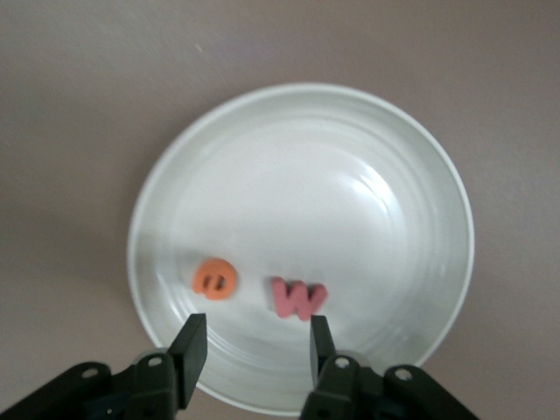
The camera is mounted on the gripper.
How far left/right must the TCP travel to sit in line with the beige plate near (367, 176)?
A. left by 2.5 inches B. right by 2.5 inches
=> B. right by 2.5 inches
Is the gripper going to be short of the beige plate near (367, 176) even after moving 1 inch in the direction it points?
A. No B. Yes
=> B. Yes
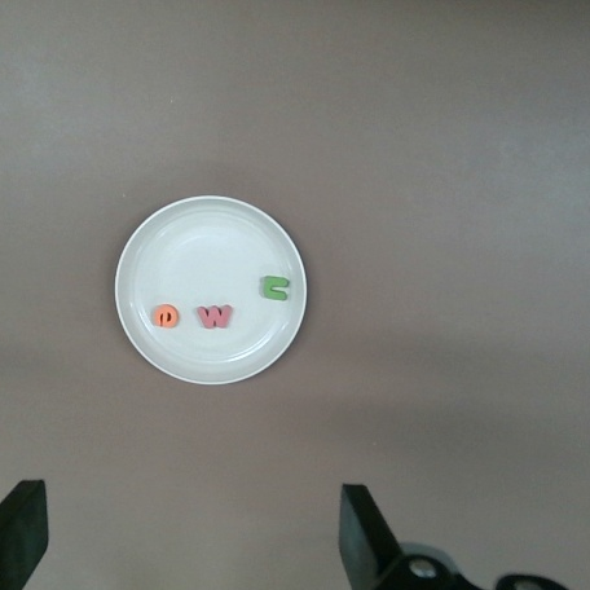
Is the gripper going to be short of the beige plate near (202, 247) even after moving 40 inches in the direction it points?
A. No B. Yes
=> A. No
